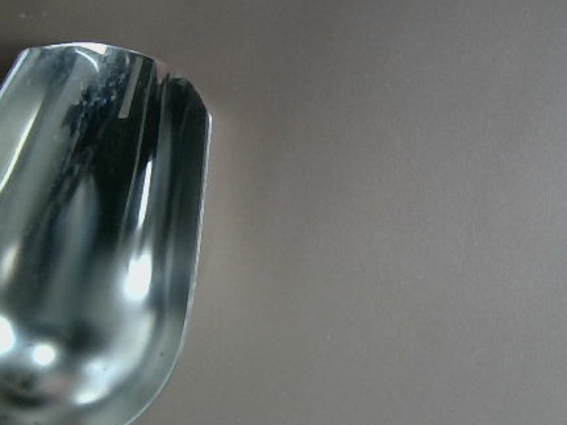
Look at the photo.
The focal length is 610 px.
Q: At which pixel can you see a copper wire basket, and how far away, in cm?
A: no copper wire basket in view
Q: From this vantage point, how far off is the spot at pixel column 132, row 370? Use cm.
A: 23.6
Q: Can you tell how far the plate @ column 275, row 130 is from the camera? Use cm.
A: not in this picture
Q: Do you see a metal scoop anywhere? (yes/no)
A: yes
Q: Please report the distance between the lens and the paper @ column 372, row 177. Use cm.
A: not in this picture
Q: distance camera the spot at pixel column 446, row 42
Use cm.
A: 24.5
